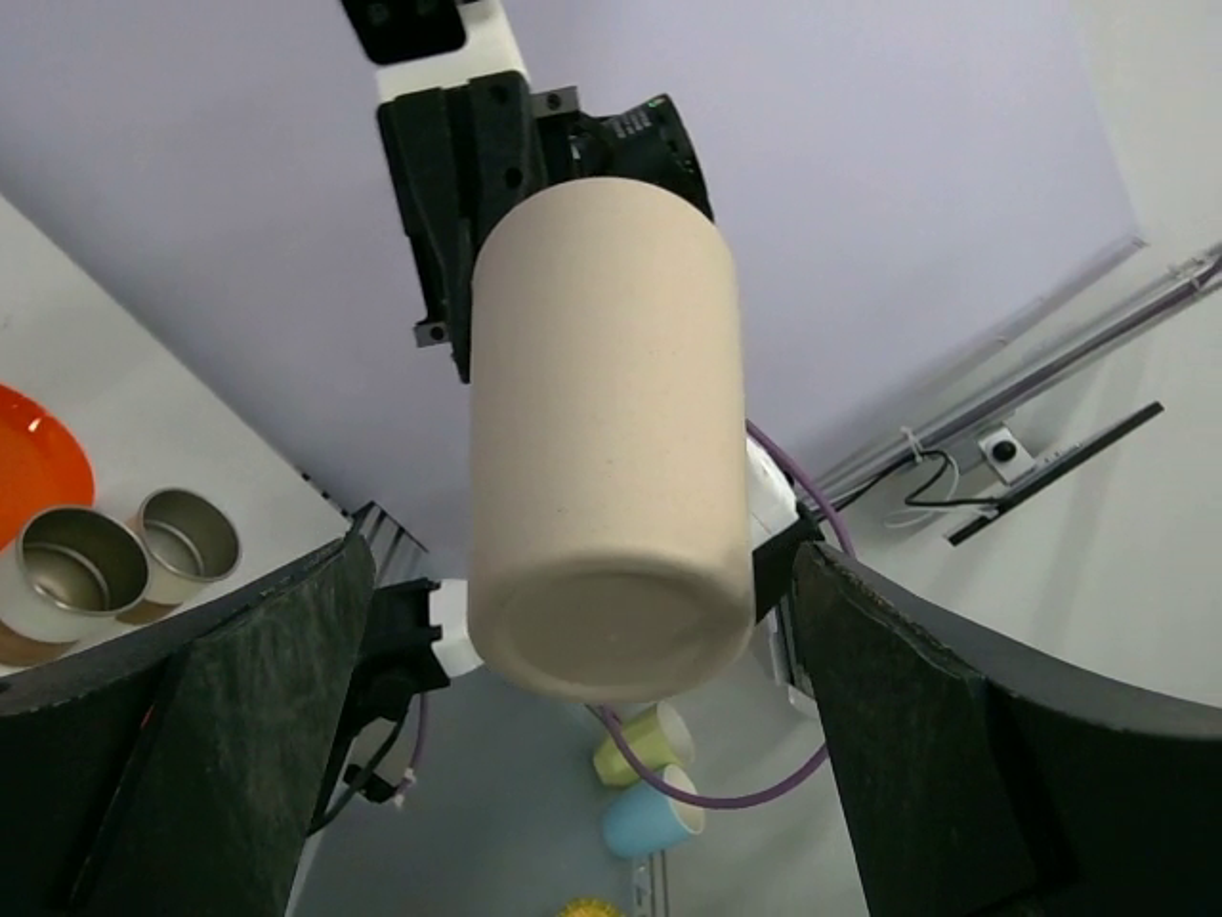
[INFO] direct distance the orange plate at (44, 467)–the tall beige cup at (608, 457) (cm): 57.2
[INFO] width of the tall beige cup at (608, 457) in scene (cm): 6.2
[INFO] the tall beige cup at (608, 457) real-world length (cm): 14.1
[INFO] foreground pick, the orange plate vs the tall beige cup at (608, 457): tall beige cup
